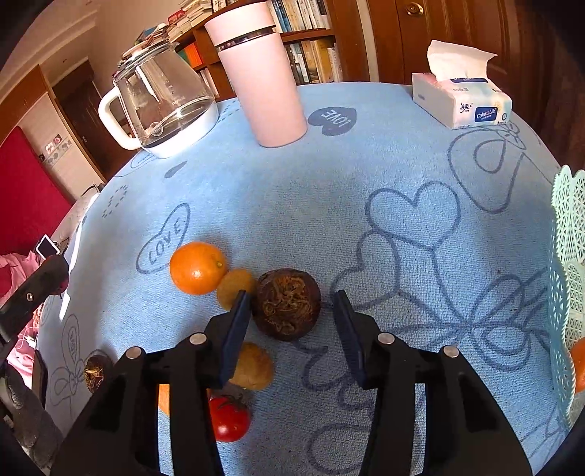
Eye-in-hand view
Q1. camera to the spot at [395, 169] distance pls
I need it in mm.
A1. ~170 millimetres

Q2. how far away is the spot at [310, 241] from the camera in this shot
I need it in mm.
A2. ~154 millimetres

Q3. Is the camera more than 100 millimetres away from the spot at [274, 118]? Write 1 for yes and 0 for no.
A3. 1

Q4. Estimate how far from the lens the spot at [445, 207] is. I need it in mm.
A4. ~137 millimetres

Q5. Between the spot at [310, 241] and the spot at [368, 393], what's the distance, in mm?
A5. ~104 millimetres

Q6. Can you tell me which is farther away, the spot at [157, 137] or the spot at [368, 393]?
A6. the spot at [157, 137]

